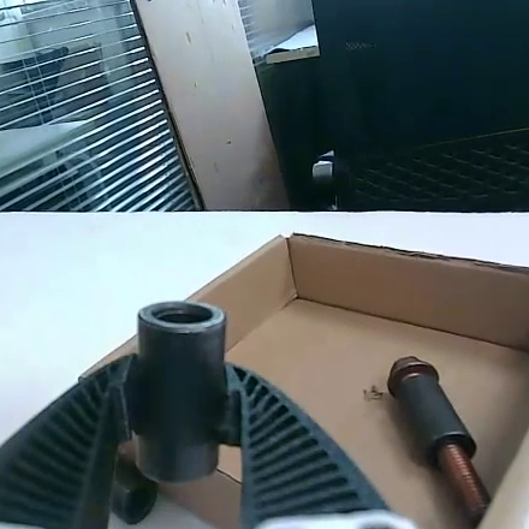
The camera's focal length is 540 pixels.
Operator: With the gripper opened to 0.046 m, will the upright sleeve fit between the fingers?
Robot: yes
Operator: What is the longest measurement of the upright sleeve in metres?
Robot: 0.039
